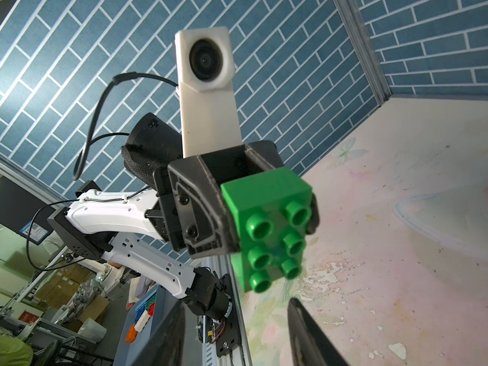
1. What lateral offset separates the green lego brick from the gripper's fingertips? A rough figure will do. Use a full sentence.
Laterally, the green lego brick lies away from the gripper tips by 12 mm right.
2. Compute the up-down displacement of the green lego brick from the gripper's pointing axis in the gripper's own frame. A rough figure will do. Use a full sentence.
In the gripper frame, the vertical correction needed to align with the green lego brick is 53 mm up.
